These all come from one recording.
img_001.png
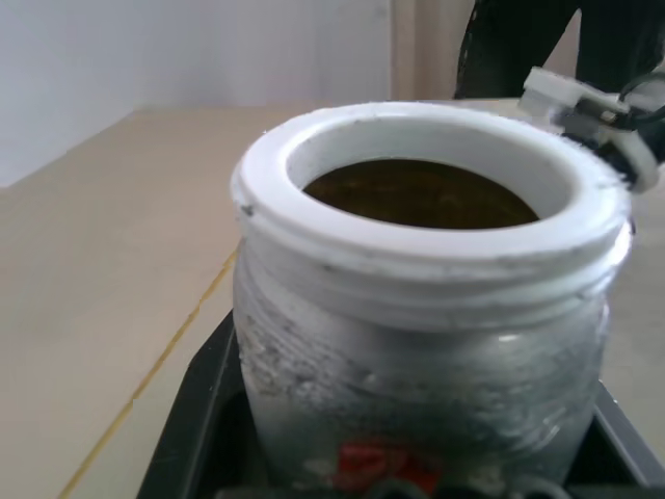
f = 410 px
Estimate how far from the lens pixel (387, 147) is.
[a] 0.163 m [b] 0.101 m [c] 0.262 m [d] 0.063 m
d
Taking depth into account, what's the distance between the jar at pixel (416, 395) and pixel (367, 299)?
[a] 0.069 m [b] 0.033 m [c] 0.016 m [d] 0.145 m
c
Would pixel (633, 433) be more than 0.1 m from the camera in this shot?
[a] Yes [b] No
b
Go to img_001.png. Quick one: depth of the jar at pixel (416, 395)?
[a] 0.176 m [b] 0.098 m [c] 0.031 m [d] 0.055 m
d
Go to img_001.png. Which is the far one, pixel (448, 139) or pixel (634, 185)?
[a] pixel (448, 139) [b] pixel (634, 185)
b
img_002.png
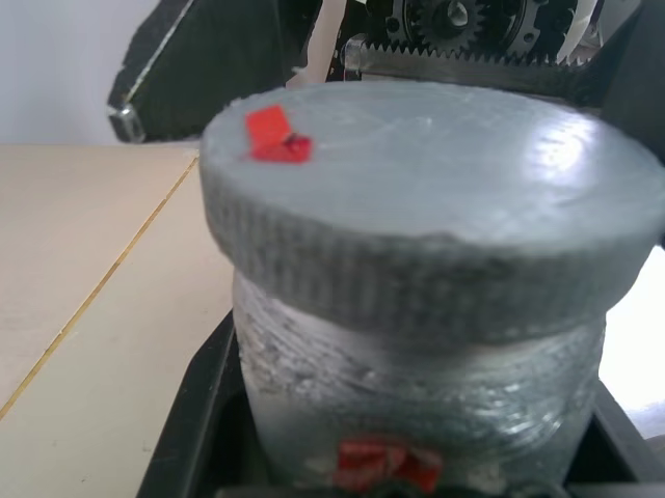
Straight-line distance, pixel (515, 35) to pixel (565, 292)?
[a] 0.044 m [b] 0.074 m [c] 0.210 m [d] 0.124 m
b
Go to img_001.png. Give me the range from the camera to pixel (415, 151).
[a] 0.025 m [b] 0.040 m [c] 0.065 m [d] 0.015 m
c
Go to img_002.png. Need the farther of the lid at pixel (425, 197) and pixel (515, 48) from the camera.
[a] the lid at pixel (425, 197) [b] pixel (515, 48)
b
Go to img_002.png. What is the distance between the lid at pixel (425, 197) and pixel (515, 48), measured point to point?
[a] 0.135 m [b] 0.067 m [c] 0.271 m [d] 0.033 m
b
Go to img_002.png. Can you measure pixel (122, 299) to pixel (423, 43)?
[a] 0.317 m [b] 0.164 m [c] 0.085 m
a
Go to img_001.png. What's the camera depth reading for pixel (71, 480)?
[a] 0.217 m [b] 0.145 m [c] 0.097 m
a
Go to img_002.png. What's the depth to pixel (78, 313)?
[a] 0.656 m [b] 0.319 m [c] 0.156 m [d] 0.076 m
b
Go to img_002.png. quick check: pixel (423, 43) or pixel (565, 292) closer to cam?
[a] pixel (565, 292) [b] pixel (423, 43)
a
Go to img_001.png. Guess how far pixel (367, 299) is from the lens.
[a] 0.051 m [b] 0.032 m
a
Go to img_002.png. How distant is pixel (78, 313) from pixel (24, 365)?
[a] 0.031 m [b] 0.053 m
b
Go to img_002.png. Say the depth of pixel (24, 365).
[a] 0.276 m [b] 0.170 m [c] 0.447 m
a
